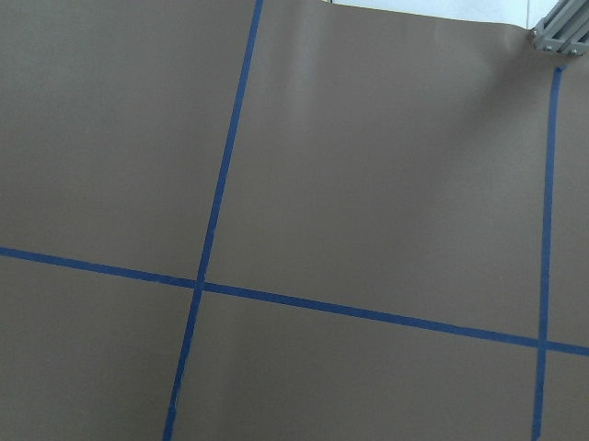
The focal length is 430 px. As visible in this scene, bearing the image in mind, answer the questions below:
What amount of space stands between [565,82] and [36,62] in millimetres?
693

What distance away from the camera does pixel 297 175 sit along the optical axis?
53.2cm

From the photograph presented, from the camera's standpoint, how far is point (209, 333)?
0.496 meters

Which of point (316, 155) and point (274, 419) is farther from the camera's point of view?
point (316, 155)

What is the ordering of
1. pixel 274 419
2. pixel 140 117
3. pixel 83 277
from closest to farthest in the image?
pixel 274 419, pixel 83 277, pixel 140 117

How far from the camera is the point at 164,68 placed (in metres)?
0.563

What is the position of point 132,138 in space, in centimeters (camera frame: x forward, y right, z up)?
(54.5, -20.7, 10.8)

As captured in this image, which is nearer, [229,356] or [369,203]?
[229,356]

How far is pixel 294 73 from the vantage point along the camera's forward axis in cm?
55.8

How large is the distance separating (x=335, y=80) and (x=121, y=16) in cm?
30.5

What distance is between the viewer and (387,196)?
52.4cm

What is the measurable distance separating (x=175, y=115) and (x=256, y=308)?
10.50 inches

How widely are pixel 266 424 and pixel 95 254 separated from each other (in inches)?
11.17

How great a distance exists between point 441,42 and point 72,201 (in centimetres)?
51.4

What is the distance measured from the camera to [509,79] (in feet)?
1.804

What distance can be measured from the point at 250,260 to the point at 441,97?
0.318 m

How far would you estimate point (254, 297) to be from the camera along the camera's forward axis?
0.504 metres

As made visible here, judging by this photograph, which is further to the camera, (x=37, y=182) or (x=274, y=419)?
(x=37, y=182)

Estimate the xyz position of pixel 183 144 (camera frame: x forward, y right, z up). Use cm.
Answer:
(54.2, -14.1, 9.9)

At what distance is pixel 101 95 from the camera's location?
557 millimetres

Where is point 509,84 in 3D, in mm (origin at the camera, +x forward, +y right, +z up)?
(548, 275, 178)

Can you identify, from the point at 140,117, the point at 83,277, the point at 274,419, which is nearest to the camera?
the point at 274,419

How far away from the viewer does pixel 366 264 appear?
1.668 ft
